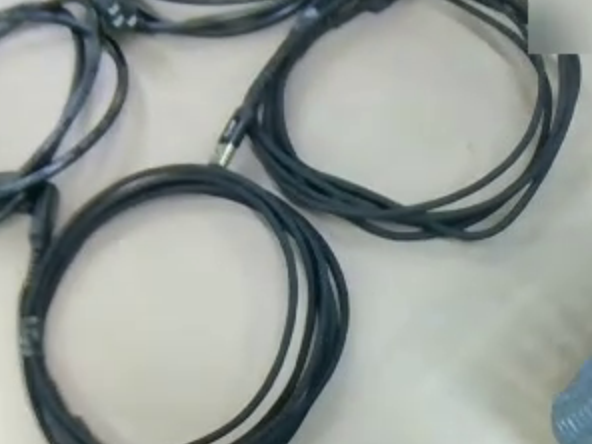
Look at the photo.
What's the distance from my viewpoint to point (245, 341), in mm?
351 millimeters
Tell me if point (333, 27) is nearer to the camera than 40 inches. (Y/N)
Y
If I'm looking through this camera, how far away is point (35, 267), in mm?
369 millimeters
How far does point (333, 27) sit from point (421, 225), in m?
0.134 meters
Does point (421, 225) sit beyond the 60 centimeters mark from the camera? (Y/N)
N
